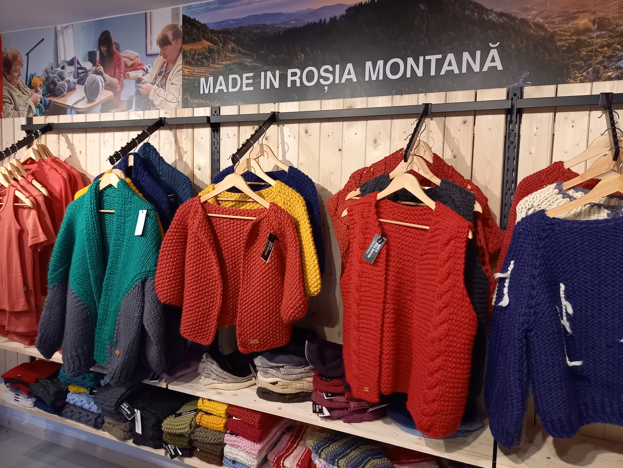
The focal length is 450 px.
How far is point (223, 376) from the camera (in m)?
1.802
